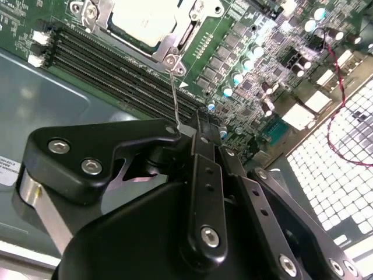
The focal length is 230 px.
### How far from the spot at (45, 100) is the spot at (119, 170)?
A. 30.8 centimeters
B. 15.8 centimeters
B

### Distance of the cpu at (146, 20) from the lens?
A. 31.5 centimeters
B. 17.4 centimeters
B

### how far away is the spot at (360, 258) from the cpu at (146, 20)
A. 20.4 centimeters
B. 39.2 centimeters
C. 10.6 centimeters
A

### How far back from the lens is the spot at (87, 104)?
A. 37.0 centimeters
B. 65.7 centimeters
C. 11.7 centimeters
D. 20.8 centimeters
D

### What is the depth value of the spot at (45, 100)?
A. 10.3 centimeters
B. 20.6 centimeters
B

